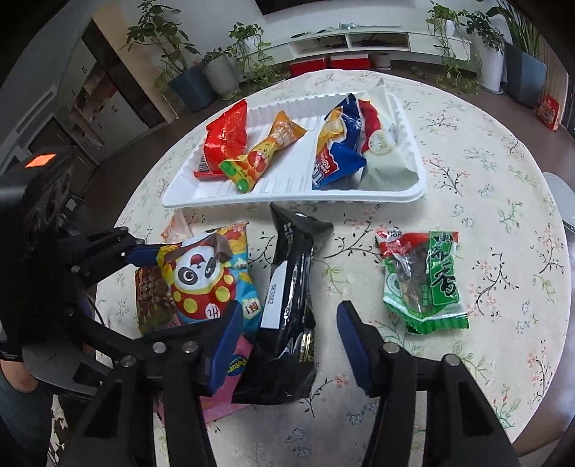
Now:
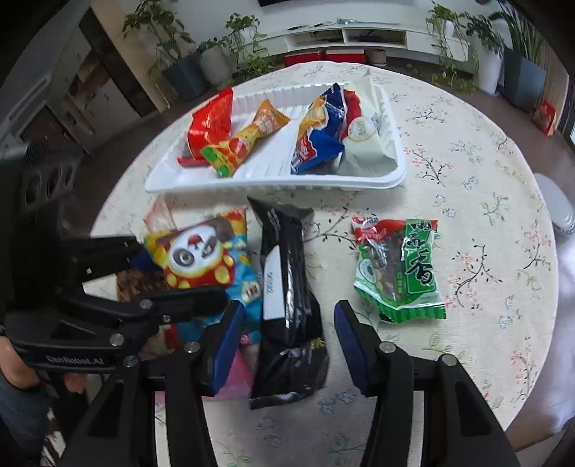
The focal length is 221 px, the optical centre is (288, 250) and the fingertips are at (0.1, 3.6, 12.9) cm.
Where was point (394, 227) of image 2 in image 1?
[418, 240]
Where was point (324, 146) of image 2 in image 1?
[345, 159]
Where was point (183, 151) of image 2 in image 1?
[199, 164]
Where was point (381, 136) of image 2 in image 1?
[399, 147]
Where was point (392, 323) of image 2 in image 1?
[419, 334]
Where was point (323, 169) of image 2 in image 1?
[344, 183]
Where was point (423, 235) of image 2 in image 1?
[445, 247]
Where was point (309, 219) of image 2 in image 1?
[328, 233]
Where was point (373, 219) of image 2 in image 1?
[397, 233]
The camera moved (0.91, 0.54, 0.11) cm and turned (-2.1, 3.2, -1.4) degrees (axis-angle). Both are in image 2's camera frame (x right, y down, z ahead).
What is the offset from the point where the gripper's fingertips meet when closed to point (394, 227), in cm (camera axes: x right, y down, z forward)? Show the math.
In image 1: (418, 240)
Lens distortion: too large to triangulate
Depth by eye ≈ 12.2 cm
Right of the camera ≈ 6.4 cm
Down from the camera ≈ -1.4 cm
Offset = (right, down, depth) − fingertips = (6.4, -1.4, 12.2) − (0.1, 3.6, 12.9) = (6.3, -5.0, -0.7) cm
Between the fingers? no
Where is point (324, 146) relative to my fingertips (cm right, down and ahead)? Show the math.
In image 1: (345, 159)
Lens distortion: too large to triangulate
Depth by eye ≈ 14.9 cm
Right of the camera ≈ 2.7 cm
Down from the camera ≈ -7.7 cm
Offset = (right, down, depth) − fingertips = (2.7, -7.7, 14.9) − (0.1, 3.6, 12.9) = (2.6, -11.3, 2.0) cm
Between the fingers? no
